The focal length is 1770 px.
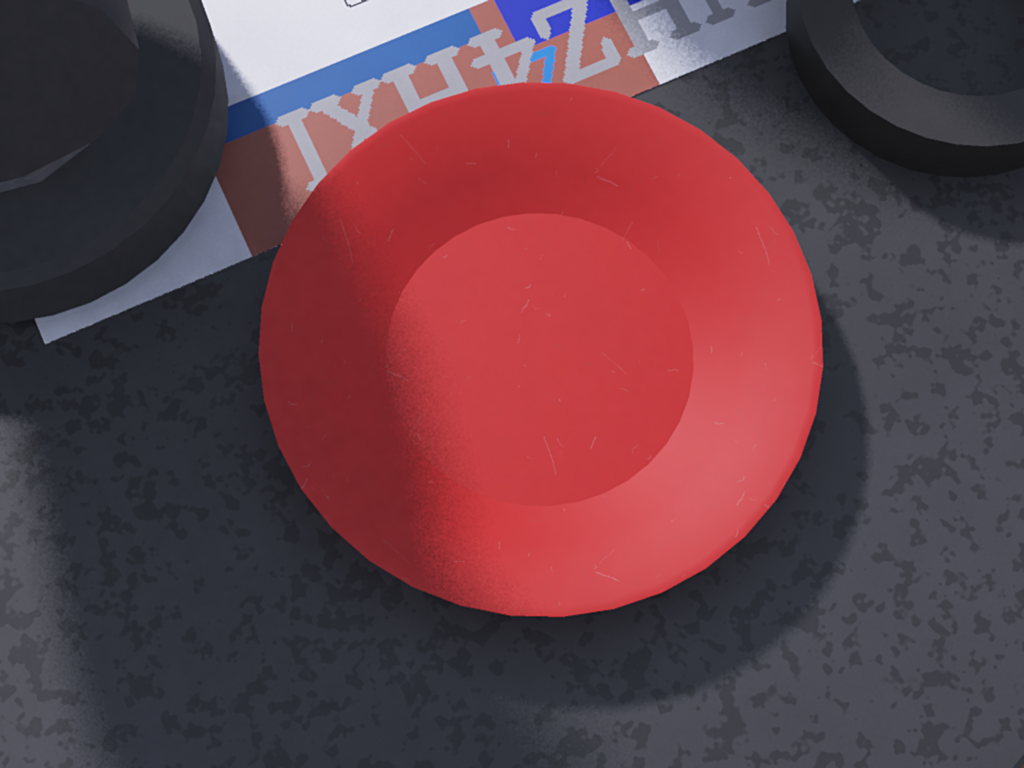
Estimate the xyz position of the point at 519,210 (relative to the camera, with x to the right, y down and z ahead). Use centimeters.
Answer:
(0.2, -5.5, 56.5)

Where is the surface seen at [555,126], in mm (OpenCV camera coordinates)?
(14, -81, 560)

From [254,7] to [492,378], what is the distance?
15.3 centimetres

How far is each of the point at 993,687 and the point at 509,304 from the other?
0.187 meters

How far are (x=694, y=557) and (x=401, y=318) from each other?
0.392 ft

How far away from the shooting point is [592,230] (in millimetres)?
564

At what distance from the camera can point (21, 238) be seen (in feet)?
1.728

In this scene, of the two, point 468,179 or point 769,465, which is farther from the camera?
point 468,179

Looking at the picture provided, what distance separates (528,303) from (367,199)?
60 millimetres

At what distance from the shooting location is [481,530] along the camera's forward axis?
52.9 centimetres

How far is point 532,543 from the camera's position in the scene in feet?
1.729

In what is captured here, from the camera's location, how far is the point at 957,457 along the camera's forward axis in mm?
547

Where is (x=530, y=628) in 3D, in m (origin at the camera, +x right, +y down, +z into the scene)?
(0.006, 0.073, 0.530)

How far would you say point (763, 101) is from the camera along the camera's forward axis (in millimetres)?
582

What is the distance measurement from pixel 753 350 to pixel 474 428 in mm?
89

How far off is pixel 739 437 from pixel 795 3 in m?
0.146

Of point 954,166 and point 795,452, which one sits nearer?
point 795,452

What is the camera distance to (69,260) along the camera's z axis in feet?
1.728

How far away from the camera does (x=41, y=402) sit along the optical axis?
1.800 ft

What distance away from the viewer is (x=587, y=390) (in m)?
0.548
